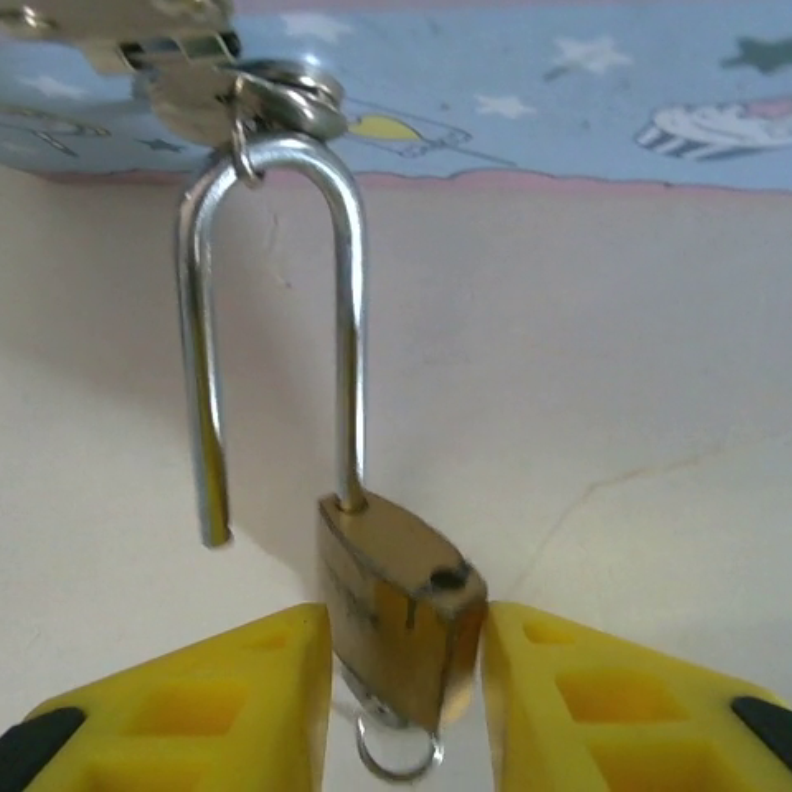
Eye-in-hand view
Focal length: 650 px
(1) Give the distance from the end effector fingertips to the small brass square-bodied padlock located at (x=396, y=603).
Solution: 0.3 in.
